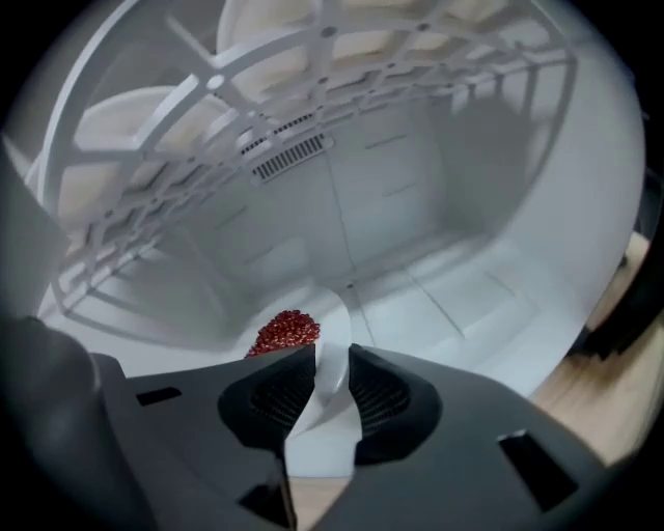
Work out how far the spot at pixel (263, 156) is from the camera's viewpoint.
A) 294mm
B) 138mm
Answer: B)
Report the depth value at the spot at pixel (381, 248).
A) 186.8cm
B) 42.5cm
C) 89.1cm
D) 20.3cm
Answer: D)
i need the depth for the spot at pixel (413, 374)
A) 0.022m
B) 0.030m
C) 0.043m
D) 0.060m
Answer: D)
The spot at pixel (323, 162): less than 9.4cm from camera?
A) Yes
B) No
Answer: B)
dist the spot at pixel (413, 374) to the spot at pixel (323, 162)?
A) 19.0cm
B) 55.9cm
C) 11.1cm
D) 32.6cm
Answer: A)
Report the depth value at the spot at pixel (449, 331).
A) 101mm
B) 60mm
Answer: A)
